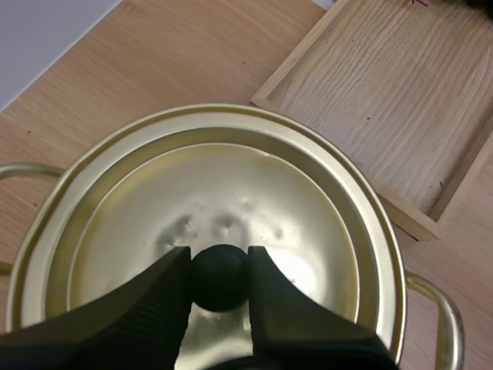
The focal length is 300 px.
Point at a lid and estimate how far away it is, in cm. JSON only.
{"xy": [231, 193], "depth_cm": 14.6}
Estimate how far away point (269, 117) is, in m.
0.155
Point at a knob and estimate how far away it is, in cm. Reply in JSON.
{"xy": [219, 284], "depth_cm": 11.7}
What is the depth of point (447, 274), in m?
0.217
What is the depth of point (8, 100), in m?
0.222
